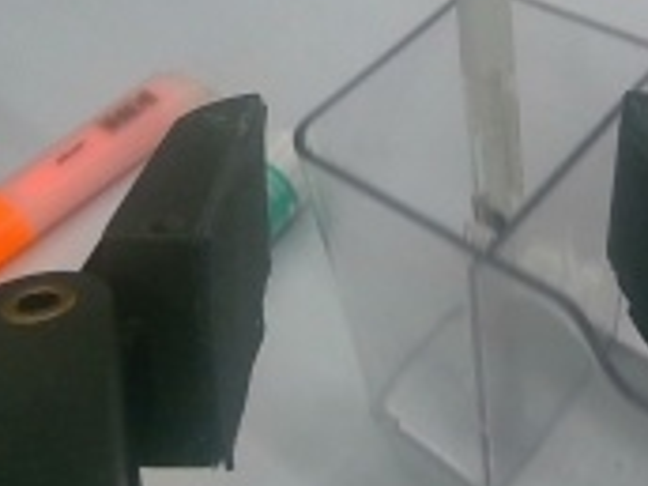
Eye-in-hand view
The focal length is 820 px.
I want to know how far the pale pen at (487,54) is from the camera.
16.6 cm.
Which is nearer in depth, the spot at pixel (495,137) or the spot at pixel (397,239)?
The spot at pixel (397,239).
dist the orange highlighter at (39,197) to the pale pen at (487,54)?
17.5 cm.
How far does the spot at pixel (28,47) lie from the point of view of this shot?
36.7 cm.
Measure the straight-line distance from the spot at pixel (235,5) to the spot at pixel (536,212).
25.7 cm.
